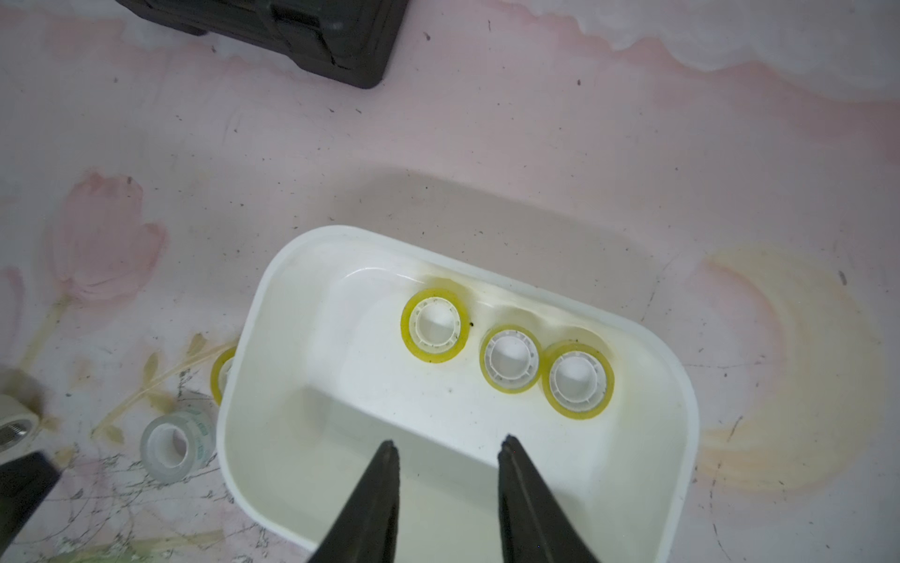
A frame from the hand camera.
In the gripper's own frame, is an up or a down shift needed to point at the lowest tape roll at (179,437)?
down
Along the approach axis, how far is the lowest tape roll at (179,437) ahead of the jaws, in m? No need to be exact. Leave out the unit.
0.11
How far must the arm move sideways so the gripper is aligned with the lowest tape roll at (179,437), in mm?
left: 214
